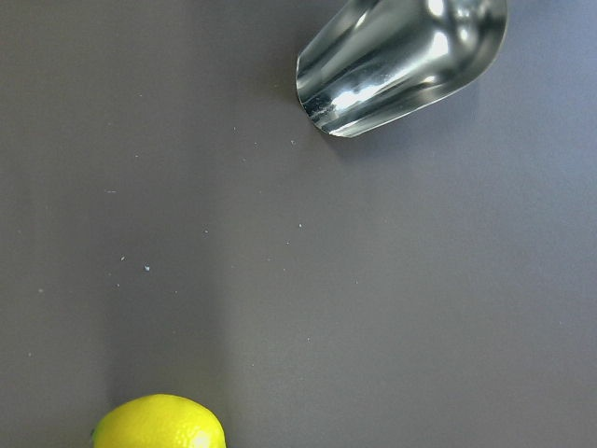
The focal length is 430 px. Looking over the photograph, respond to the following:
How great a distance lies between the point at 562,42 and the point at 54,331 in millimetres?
444

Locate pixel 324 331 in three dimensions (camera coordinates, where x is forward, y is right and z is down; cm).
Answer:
(33.2, 1.9, 8.4)

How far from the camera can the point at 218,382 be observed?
330mm

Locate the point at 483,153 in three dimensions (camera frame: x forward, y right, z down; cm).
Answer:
(33.2, 14.1, -5.3)

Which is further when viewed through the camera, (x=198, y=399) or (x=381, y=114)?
(x=198, y=399)

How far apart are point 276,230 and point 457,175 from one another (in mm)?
145

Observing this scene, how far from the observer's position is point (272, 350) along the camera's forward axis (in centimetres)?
33.1

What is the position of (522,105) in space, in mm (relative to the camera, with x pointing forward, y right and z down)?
(331, 172, -90)

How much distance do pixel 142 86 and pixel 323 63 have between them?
134mm

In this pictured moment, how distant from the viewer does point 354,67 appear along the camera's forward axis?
0.992ft

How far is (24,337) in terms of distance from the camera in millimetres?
321

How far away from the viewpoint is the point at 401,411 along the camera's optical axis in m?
0.337

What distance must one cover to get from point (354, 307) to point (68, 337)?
0.216 metres

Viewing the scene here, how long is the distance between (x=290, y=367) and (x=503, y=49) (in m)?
0.293

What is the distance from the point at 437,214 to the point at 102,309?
0.867 ft

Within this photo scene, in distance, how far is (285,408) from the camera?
33.3 cm

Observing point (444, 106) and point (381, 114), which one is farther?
point (444, 106)

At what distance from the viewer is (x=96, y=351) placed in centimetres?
32.5

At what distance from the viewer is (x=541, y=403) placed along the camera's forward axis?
34.2 centimetres

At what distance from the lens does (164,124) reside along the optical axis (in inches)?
12.58

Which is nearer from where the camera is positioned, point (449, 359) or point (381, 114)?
point (381, 114)
